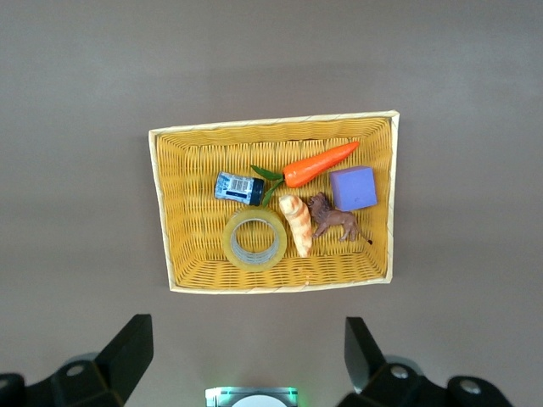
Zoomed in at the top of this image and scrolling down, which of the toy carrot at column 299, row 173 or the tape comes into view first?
the toy carrot
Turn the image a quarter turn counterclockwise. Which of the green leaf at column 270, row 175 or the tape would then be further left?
the green leaf
